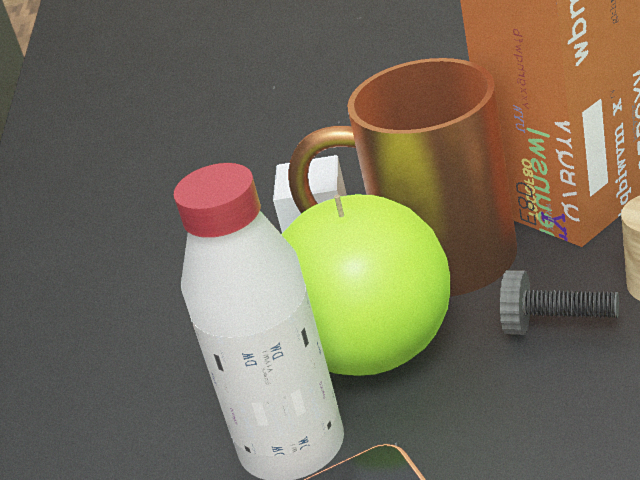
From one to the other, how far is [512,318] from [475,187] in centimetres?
6.3

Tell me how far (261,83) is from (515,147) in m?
0.260

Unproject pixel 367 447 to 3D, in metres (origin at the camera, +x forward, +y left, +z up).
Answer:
(0.516, -0.020, -0.087)

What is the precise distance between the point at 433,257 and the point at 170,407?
14.2 cm

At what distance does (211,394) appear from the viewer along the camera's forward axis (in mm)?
564

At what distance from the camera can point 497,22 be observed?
1.825 feet

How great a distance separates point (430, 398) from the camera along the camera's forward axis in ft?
1.747

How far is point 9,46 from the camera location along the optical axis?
4.619ft

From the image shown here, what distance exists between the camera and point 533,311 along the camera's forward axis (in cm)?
54.4

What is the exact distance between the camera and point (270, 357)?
0.473 meters

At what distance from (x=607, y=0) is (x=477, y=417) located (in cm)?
19.4

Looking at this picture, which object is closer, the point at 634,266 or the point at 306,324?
the point at 306,324

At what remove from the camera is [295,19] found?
0.879m

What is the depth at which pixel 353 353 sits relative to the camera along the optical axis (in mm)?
516

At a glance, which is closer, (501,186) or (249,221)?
(249,221)

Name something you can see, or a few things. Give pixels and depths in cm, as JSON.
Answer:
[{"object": "bottle", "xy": [256, 327], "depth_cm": 46.4}, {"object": "mug", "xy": [430, 160], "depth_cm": 54.3}]

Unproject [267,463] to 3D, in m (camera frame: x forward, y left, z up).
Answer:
(0.506, 0.022, -0.092)

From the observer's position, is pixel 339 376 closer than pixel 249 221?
No
